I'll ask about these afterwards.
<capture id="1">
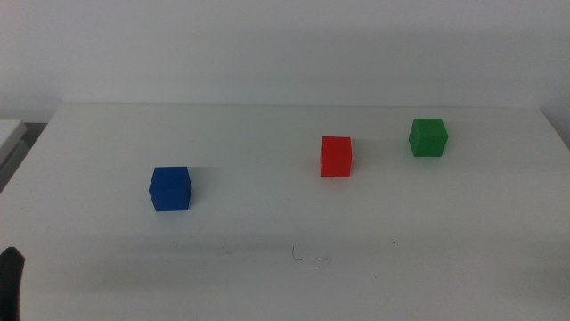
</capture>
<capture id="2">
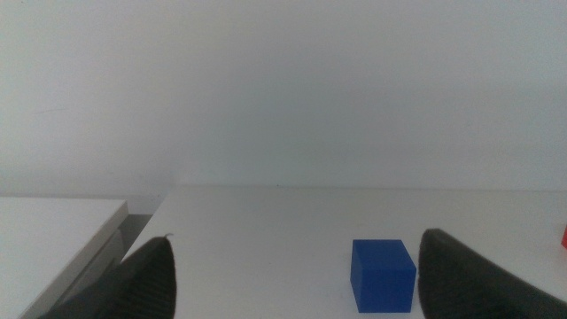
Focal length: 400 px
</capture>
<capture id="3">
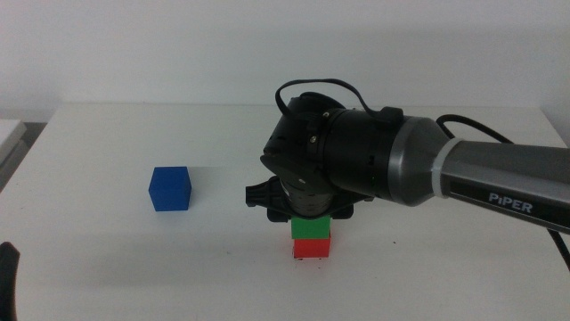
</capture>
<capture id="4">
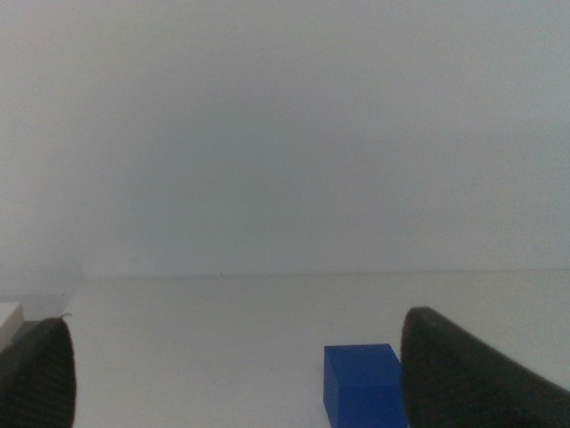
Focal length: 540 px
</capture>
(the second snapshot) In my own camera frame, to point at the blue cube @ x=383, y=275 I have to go down.
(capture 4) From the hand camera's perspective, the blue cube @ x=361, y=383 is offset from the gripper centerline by 0.165 metres down.
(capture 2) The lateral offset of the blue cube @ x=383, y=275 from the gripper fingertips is 0.088 metres to the right.
